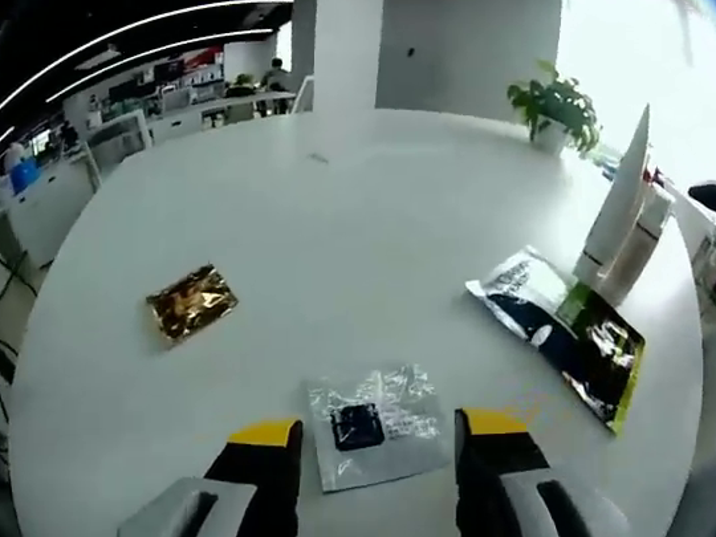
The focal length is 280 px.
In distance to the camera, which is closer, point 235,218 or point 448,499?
point 448,499

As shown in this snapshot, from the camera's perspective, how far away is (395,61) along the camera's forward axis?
2.705 metres

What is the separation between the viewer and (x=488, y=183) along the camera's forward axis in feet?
1.255

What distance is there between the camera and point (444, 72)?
2.339m

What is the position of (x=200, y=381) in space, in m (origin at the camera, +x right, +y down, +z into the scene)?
(-0.089, 0.062, 0.131)

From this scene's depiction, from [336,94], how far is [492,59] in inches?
62.03

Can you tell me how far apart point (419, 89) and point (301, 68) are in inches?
51.83

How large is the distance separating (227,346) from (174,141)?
0.803 m

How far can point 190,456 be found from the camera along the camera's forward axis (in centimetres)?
9.7

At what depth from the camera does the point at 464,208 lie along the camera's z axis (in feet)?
0.995

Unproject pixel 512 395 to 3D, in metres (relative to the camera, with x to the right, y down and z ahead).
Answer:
(0.087, 0.071, 0.129)

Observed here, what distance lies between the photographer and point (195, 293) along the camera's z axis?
18.1 cm

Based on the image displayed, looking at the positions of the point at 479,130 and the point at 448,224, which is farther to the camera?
the point at 479,130

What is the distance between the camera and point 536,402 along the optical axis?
0.124 meters

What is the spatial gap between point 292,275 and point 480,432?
0.163 m

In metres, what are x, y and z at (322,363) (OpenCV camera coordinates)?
(-0.019, 0.052, 0.147)

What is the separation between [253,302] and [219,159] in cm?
37.9

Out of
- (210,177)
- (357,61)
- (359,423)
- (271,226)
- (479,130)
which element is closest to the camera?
(359,423)

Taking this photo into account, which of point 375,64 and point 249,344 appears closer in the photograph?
point 249,344

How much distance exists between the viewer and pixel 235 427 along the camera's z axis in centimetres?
11.3

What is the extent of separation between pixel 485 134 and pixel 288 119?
2.004ft

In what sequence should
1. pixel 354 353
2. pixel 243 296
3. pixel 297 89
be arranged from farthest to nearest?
pixel 297 89, pixel 243 296, pixel 354 353

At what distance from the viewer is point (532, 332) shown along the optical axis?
0.161 meters
